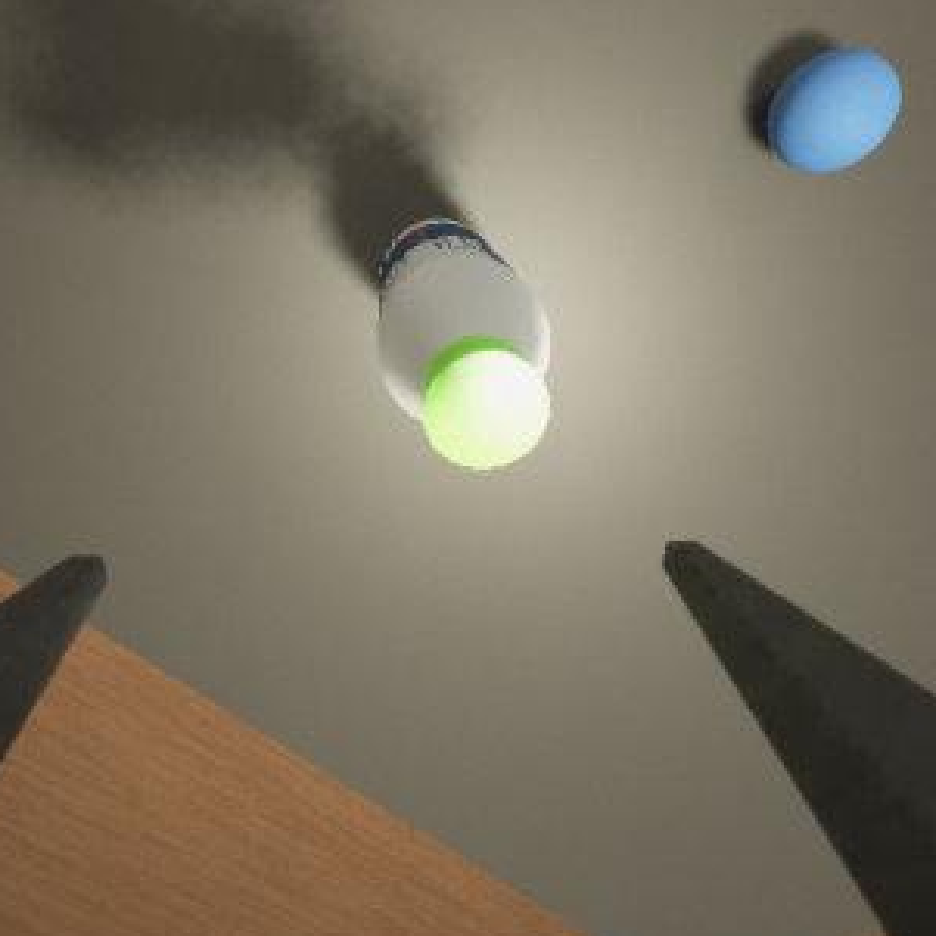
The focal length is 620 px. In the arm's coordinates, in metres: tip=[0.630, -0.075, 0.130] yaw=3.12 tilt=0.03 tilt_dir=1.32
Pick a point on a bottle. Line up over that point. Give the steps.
Bottle: at (471, 374)
Going straight down, the gripper lands at: (388, 309)
Offset right in the picture: about 0.019 m
Offset up in the picture: about 0.023 m, after correcting for the viewing angle (in raw pixels, the point is below the landing spot)
Picture right, in the arm's axes = (cos(yaw), sin(yaw)) = (cos(3.12), sin(3.12)) = (-1.000, 0.022)
Picture up, in the arm's axes = (-sin(yaw), cos(yaw)) = (-0.022, -1.000)
Move = offset right * picture right + offset up * picture up = 0.019 * (-1.000, 0.022) + 0.023 * (-0.022, -1.000) = (-0.020, -0.023) m
New position = tip + move = (0.630, -0.075) + (-0.020, -0.023) = (0.610, -0.098) m
Length of the move = sqrt((-0.020)^2 + (-0.023)^2) = 0.030 m
Lined up to begin with (within 0.02 m)? 0.030 >= 0.02, so no
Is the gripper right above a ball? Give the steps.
Ball: at (834, 110)
Going straight down, the gripper lands at: (388, 309)
Offset right in the picture: about 0.162 m
Offset up in the picture: about 0.083 m
Picture right, in the arm's axes = (cos(yaw), sin(yaw)) = (cos(3.12), sin(3.12)) = (-1.000, 0.022)
Picture up, in the arm's axes = (-sin(yaw), cos(yaw)) = (-0.022, -1.000)
Move = offset right * picture right + offset up * picture up = 0.162 * (-1.000, 0.022) + 0.083 * (-0.022, -1.000) = (-0.164, -0.079) m
New position = tip + move = (0.630, -0.075) + (-0.164, -0.079) = (0.466, -0.154) m
Length of the move = sqrt((-0.164)^2 + (-0.079)^2) = 0.182 m
Lined up (within 0.02 m)? 0.182 >= 0.02, so no
